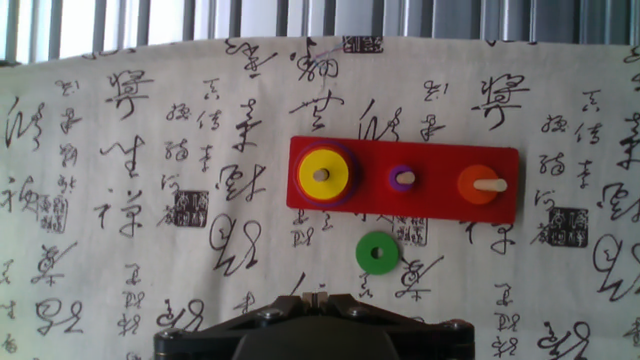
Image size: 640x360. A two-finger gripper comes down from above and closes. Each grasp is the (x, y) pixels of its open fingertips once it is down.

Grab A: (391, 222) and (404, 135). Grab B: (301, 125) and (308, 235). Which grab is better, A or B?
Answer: A

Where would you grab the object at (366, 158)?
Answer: [[384, 128], [400, 229]]

